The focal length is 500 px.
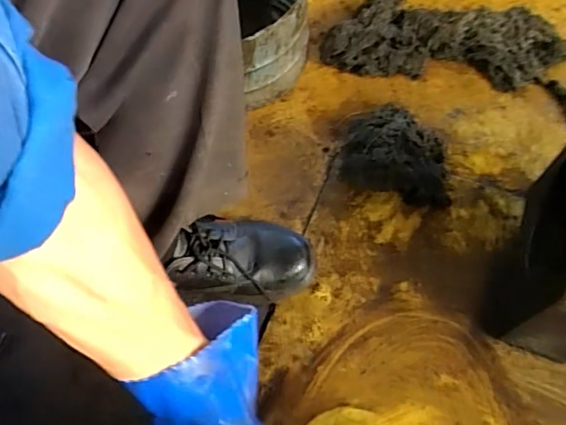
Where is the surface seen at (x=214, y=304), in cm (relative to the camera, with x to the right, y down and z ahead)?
(-6.1, 8.1, 44.8)

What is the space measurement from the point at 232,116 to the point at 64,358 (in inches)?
16.63

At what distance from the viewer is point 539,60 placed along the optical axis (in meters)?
0.807

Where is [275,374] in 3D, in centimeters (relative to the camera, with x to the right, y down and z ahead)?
(-0.9, 19.9, 61.9)

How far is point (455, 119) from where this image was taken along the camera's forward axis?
781 millimetres

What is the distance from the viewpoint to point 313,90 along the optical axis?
0.820 meters

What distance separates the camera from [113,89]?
0.368 metres

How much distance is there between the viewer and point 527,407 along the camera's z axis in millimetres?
597

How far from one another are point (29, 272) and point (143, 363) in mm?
113

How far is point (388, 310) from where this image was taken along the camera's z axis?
2.132 ft

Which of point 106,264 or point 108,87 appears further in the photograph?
point 108,87

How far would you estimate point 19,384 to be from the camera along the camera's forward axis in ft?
2.134

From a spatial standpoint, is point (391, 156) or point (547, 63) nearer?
point (391, 156)

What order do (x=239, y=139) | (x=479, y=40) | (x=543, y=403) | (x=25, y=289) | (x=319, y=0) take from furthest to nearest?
1. (x=319, y=0)
2. (x=479, y=40)
3. (x=543, y=403)
4. (x=239, y=139)
5. (x=25, y=289)

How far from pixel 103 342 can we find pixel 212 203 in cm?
26.5

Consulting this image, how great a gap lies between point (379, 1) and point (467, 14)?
5.57 inches

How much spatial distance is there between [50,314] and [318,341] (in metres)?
0.378

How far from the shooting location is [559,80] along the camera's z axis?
2.643ft

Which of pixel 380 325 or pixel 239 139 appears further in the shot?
pixel 380 325

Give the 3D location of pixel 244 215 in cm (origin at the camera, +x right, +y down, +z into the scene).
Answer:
(-5.6, 0.4, 72.5)

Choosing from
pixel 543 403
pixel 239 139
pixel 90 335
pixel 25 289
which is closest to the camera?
pixel 25 289

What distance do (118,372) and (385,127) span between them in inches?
18.74

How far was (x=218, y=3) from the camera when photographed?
36.5 centimetres
